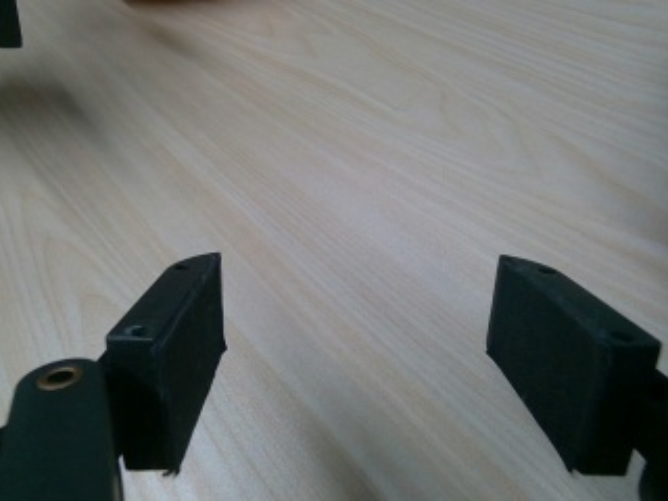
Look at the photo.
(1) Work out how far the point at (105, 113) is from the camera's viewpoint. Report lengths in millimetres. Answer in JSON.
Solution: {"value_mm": 247}
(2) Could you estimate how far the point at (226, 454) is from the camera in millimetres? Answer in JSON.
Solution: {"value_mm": 132}
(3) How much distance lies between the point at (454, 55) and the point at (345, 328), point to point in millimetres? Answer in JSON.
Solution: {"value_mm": 165}
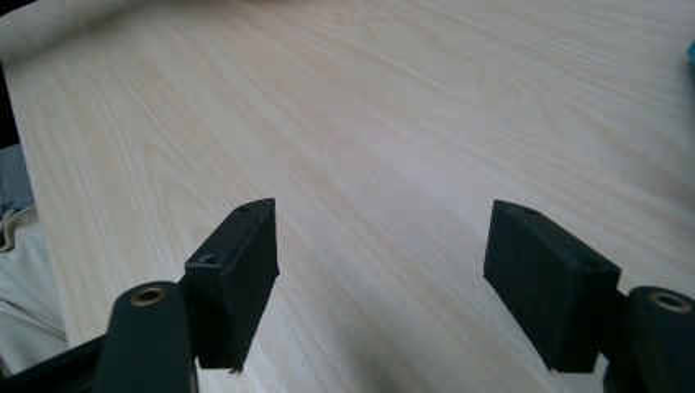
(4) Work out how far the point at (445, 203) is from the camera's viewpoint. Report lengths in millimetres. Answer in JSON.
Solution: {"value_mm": 162}
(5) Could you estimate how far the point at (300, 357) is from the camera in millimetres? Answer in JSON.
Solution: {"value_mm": 132}
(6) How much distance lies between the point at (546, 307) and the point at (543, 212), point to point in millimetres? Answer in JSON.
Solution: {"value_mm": 89}
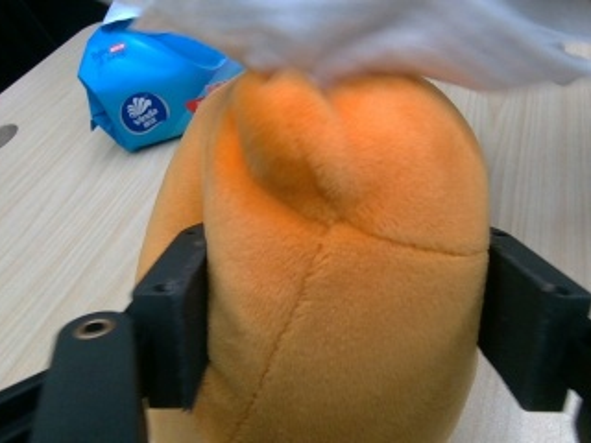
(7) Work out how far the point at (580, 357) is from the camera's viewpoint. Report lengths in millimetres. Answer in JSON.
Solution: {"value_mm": 69}
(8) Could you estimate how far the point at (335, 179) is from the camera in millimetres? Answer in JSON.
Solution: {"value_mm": 69}
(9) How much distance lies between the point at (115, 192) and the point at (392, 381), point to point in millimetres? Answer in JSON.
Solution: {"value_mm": 270}
